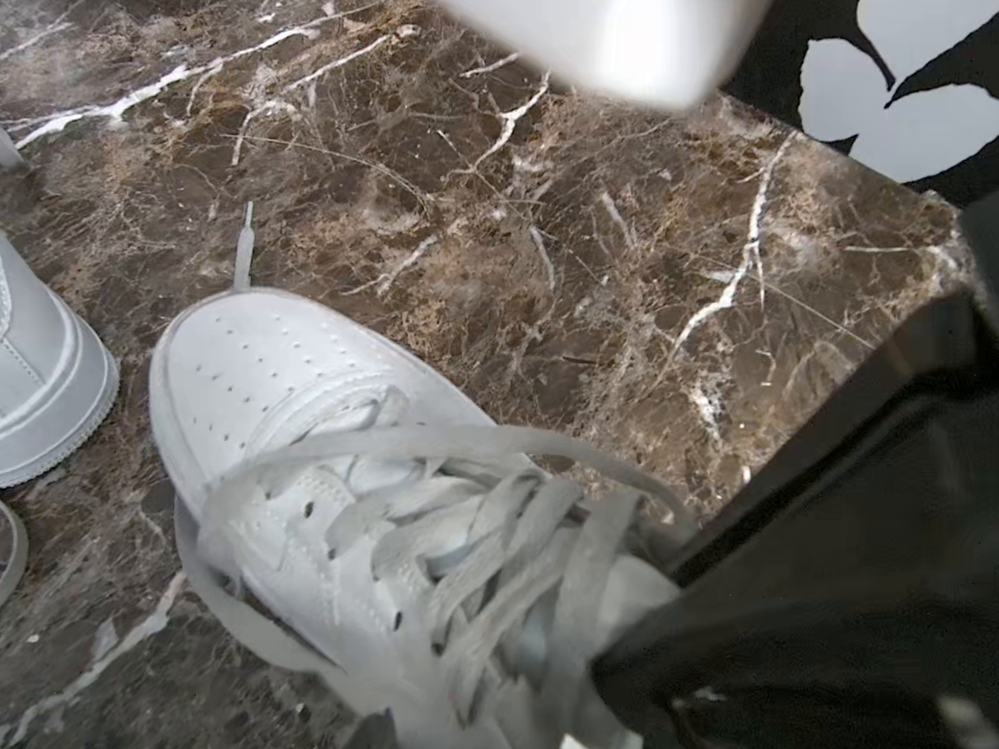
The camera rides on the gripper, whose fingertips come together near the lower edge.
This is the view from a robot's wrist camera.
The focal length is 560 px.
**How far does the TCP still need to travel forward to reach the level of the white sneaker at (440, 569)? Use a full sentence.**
Along the tool axis, the white sneaker at (440, 569) sits beyond the tool tip by 0.031m.

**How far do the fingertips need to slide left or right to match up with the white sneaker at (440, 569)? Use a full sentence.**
Relative to the jaws, the side-to-side position of the white sneaker at (440, 569) is 0.015m left.

